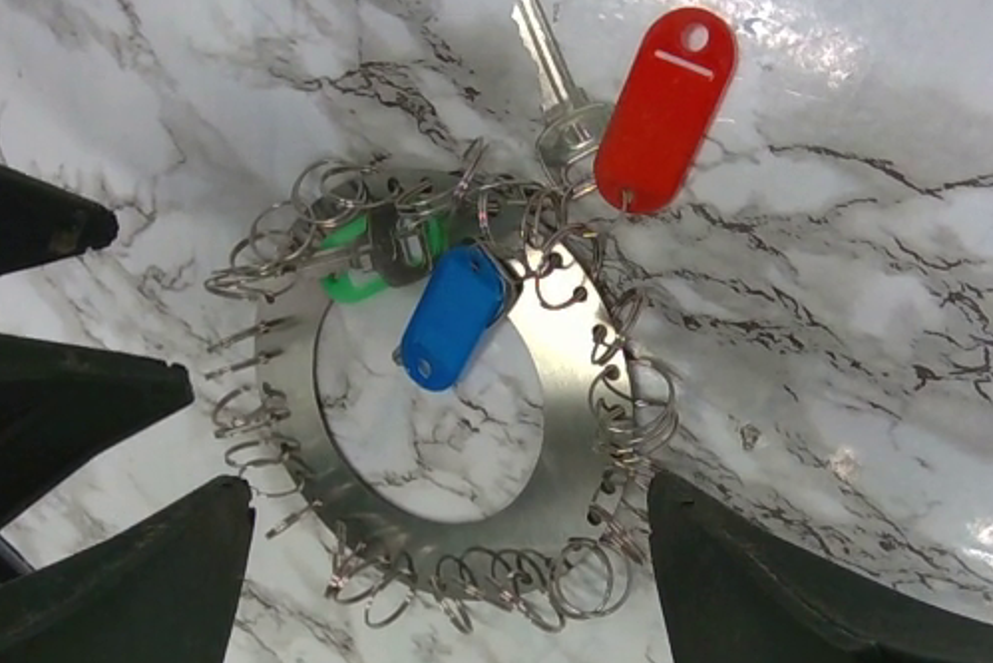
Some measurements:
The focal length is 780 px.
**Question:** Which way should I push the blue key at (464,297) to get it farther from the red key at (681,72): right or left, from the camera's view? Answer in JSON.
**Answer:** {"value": "left"}

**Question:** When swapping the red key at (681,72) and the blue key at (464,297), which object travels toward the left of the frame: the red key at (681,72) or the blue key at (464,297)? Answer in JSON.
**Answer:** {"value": "the red key"}

